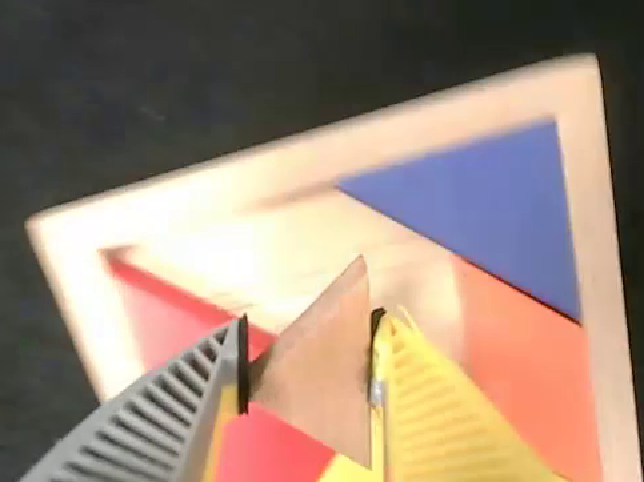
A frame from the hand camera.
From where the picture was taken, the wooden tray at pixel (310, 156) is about 5.2 inches away.
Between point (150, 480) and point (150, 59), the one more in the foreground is point (150, 480).
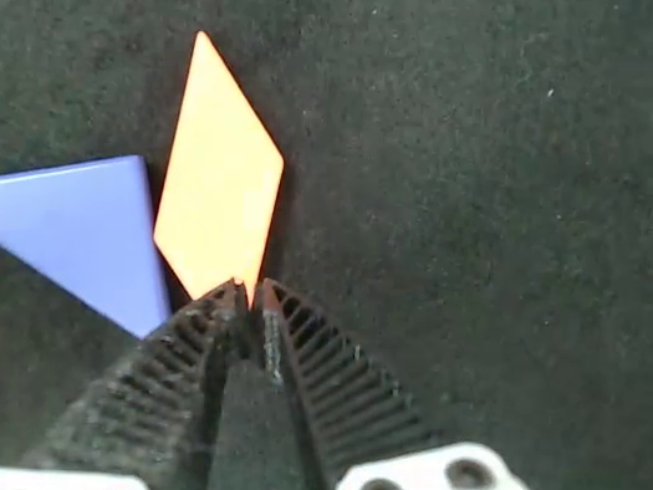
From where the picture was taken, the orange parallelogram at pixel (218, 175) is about 5.2 inches away.
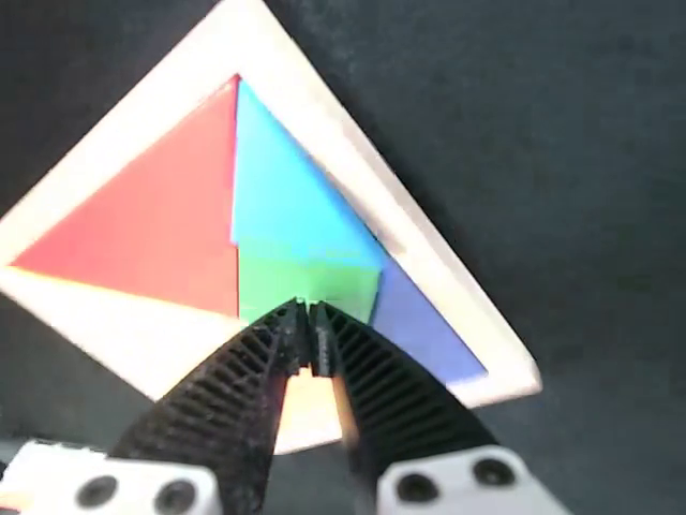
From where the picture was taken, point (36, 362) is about 7.4 inches away.
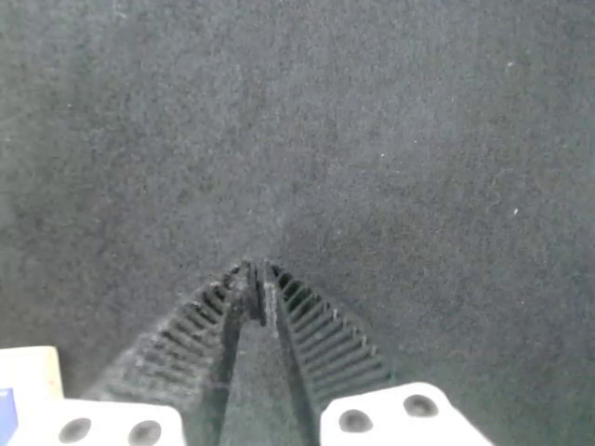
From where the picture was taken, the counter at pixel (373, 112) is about 5.4 inches away.
